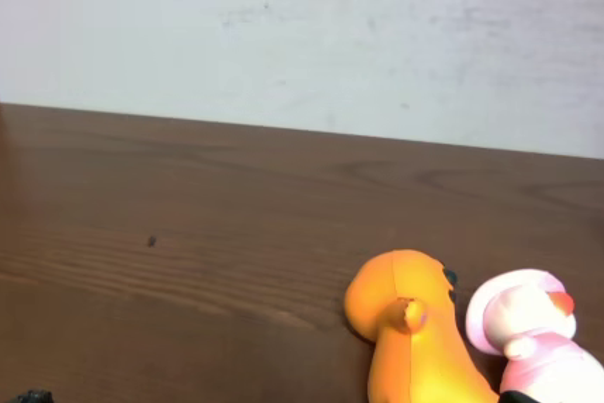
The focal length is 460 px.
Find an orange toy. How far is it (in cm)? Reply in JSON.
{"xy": [434, 399], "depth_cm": 22.3}
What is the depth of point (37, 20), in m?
0.60
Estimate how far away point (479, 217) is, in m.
0.44
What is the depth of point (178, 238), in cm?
41.0
